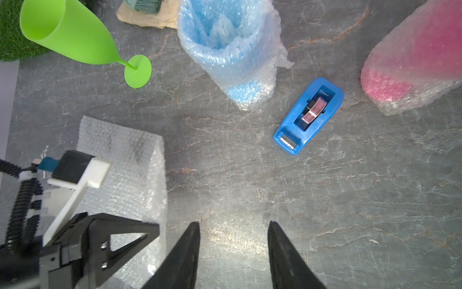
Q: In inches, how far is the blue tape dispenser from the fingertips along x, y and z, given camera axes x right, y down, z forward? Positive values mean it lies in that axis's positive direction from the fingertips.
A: [5.1, -4.1, 5.7]
